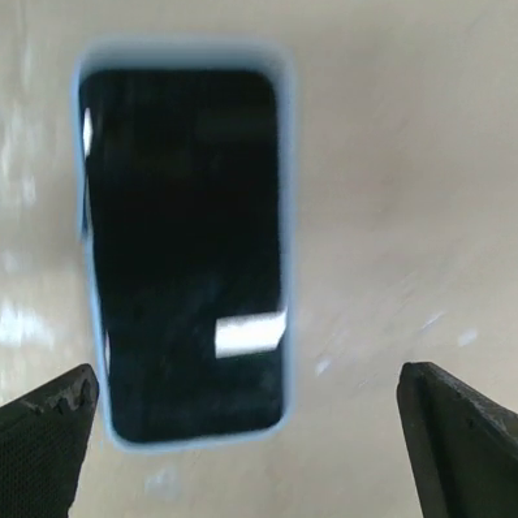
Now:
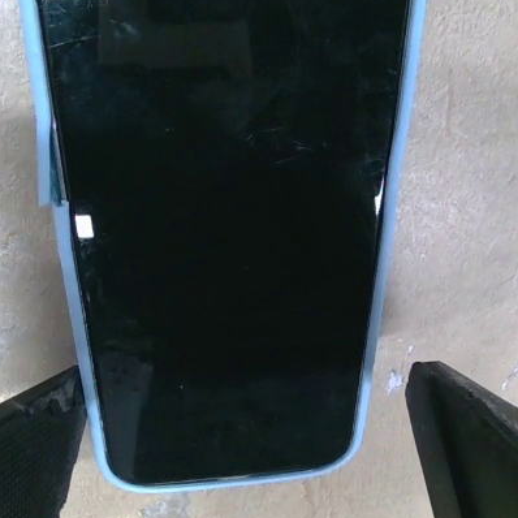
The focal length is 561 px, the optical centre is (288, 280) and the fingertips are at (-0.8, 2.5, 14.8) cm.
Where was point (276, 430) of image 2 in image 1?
[238, 393]
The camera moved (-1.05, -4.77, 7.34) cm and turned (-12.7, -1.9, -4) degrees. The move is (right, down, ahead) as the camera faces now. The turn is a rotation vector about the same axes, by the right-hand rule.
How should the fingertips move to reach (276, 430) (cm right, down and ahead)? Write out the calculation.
In image 1: (238, 393)
Lens distortion: small
Without the rotation = (238, 393) rotated by (12.7, 1.9, 4) degrees = (254, 264)
Shift in y = 264 − 430 = -166 px
Pixels from centre = 264 − 280 = -16 px
Depth = (focal length × move down − pixels from centre × move ahead) / shift = (561 × (-4.77) − (-16) × 7.34) / (-166) = (-2675.97 − (-117.44)) / (-166) = -2558.53 / (-166) = 15.4 cm
Right of the camera = (x − centre x) × depth / focal length = (276 − 288) × 15.4 / 561 = -0.3 cm
Down from the camera = (y − centre y) × depth / focal length = (430 − 280) × 15.4 / 561 = 4.1 cm
Offset = (right, down, depth) − fingertips = (-0.3, 4.1, 15.4) − (-0.8, 2.5, 14.8) = (0.5, 1.6, 0.6) cm
Between the fingers? maybe
